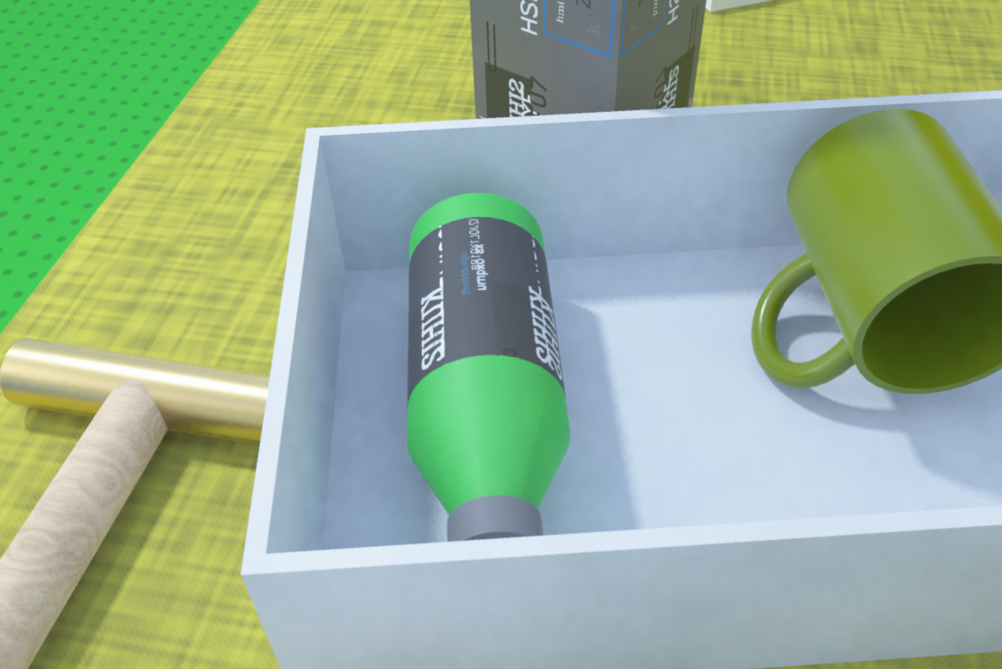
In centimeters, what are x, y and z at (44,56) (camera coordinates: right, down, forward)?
(-110.6, -67.4, 229.4)

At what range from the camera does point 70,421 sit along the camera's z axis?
1.223 feet

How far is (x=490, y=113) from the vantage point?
0.436 metres

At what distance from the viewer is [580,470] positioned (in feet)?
1.137

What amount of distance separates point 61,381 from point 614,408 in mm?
210

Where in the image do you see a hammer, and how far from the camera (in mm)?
(102, 461), 329 mm

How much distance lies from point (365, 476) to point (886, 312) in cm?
21.1

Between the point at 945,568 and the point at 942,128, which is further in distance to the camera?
the point at 942,128

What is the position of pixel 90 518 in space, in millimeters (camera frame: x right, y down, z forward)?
(-138, 62, 317)

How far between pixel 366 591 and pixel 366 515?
0.088 meters

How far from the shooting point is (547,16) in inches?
15.01

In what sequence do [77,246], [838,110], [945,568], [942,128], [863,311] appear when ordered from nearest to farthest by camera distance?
[945,568]
[863,311]
[942,128]
[838,110]
[77,246]

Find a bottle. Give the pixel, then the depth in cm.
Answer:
[484, 367], 30.8 cm

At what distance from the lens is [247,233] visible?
0.452 m

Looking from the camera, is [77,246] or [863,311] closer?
[863,311]

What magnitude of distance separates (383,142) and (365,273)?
0.069 meters

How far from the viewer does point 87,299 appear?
42.2 cm

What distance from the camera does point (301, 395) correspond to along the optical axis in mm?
305

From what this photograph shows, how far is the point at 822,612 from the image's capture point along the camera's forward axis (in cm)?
27.2
